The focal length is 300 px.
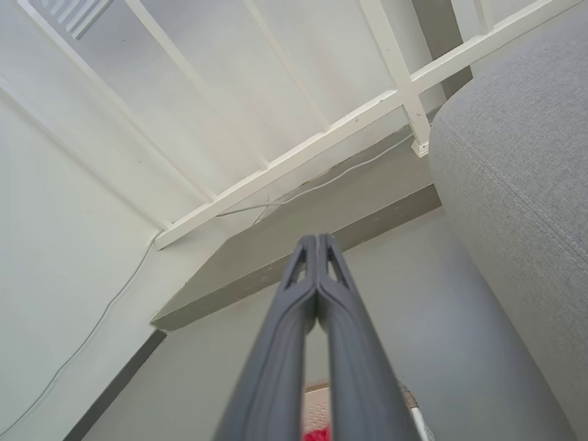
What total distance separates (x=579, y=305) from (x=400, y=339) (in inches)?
15.33

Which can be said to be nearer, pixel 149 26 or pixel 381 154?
pixel 149 26

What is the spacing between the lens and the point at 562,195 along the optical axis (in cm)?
19.7

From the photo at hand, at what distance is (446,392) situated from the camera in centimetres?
42.5

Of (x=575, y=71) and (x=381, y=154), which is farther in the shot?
(x=381, y=154)

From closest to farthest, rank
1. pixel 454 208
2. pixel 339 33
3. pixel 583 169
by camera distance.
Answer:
pixel 583 169, pixel 454 208, pixel 339 33

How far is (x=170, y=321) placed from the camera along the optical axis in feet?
3.166

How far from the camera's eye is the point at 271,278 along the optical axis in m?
0.835

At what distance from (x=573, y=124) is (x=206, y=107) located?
0.883m

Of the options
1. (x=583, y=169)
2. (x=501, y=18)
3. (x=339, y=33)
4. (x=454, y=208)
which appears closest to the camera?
(x=583, y=169)

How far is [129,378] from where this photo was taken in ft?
3.110

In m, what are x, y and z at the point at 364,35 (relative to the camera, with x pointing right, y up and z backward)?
(0.191, 0.499, -0.790)

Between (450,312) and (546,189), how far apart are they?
14.01 inches

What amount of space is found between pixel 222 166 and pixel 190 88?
25.5cm

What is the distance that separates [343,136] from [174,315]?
0.740 meters

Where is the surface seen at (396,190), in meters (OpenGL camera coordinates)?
(0.244, 0.072, -0.701)

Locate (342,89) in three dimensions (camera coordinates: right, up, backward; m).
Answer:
(0.143, 0.389, -0.877)

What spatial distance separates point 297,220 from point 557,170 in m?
0.689

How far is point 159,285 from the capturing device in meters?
0.968

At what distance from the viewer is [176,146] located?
961 millimetres

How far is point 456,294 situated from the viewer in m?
0.517

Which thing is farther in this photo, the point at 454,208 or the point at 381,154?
the point at 381,154

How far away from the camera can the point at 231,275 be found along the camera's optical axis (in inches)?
34.52
